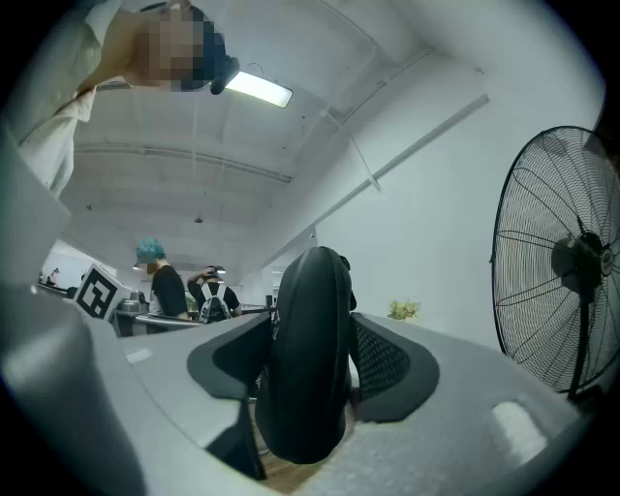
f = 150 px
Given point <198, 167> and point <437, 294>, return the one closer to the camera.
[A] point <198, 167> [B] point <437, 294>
[B] point <437, 294>
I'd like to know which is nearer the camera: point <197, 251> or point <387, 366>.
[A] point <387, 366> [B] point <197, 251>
[A] point <387, 366>
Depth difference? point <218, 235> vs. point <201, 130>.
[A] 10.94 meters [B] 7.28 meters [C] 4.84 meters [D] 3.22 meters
[D] 3.22 meters
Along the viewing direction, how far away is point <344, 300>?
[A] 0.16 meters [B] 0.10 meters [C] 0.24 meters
[B] 0.10 meters
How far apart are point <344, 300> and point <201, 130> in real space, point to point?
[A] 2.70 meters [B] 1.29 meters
[A] 2.70 meters
